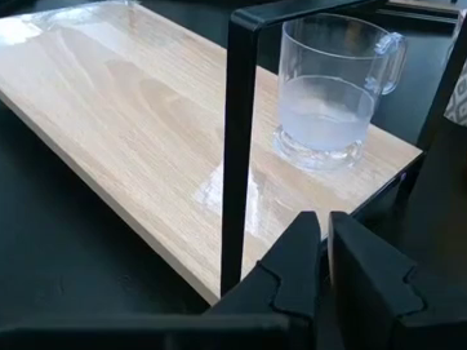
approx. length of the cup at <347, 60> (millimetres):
104
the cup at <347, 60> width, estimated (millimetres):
64
